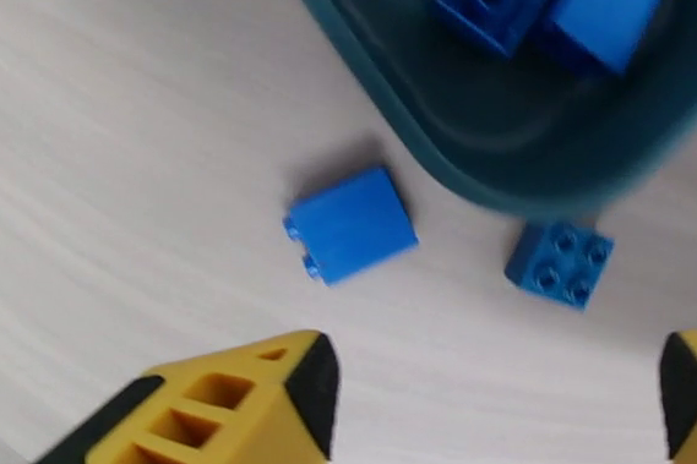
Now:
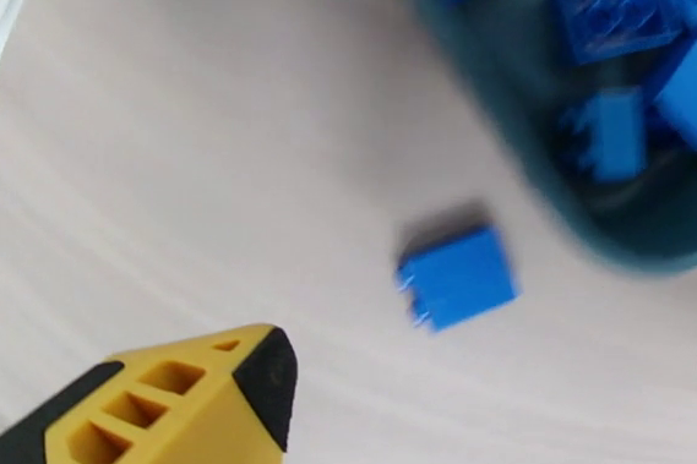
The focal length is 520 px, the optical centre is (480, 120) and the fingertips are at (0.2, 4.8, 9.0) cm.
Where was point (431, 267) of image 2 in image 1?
[316, 213]
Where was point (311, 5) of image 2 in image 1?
out of view
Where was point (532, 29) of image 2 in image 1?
out of view
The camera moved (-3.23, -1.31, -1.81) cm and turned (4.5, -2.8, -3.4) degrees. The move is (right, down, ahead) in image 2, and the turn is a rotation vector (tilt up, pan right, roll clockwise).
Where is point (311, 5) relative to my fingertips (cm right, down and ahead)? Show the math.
Same point in image 1: out of view, so can't triangulate
Depth ≈ 19.8 cm
Right of the camera ≈ -6.8 cm
Down from the camera ≈ -4.7 cm
Offset = (right, down, depth) − fingertips = (-6.8, -4.7, 19.8) − (0.2, 4.8, 9.0) = (-7.0, -9.5, 10.8) cm
Is that point where the fingertips would close? no
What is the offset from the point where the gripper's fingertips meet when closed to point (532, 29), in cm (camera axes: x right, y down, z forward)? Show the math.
Same point in image 1: out of view, so can't triangulate
Depth ≈ 21.7 cm
Right of the camera = (x − centre x) × depth ÷ focal length = (532 − 480) × 21.7 ÷ 520 = 2.2 cm
Down from the camera = (y − centre y) × depth ÷ focal length = (29 − 120) × 21.7 ÷ 520 = -3.8 cm
Offset = (right, down, depth) − fingertips = (2.2, -3.8, 21.7) − (0.2, 4.8, 9.0) = (2.0, -8.6, 12.7) cm
Is that point where the fingertips would close? no
